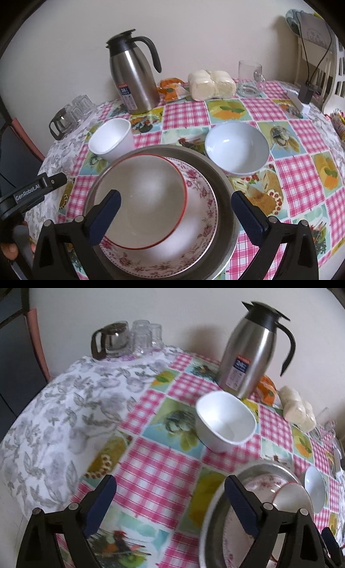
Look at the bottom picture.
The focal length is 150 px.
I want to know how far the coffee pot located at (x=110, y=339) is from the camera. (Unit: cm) 37.6cm
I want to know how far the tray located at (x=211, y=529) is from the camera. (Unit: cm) 13.2cm
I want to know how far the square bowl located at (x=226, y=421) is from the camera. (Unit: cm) 29.9cm
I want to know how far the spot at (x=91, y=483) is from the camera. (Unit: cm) 19.8cm
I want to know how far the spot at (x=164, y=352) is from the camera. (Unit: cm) 47.1cm
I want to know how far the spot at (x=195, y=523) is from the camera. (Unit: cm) 18.4cm
